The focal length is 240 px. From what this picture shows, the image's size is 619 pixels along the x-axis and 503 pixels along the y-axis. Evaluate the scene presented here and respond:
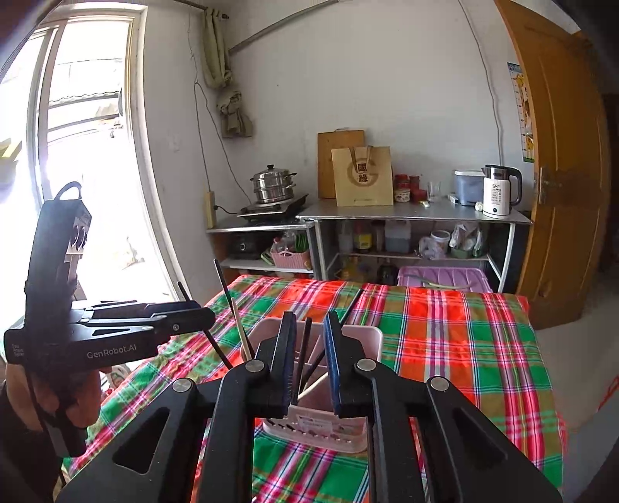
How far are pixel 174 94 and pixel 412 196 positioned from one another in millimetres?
1573

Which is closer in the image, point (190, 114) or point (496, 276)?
point (496, 276)

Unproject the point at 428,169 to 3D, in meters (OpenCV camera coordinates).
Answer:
(0.733, -0.549, 1.246)

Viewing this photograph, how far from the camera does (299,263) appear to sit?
4.306 feet

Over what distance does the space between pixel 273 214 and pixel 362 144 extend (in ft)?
2.280

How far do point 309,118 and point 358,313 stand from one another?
1.387m

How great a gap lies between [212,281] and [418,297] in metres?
1.383

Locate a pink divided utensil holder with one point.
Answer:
[364, 337]

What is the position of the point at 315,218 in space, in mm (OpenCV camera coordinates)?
(37, -208, 1175)

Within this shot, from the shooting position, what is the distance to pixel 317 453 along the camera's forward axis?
0.745 ft

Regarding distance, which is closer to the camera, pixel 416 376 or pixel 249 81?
pixel 416 376

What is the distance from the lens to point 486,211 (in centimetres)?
86.3

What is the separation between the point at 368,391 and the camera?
69 millimetres

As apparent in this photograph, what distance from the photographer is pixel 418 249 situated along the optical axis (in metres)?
1.366

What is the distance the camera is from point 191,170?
1.275 m

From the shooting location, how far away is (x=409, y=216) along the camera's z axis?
1.016m

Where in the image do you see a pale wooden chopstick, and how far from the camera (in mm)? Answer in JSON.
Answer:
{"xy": [240, 329], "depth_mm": 248}

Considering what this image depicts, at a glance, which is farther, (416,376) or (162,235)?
(162,235)

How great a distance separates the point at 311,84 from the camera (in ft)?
4.163
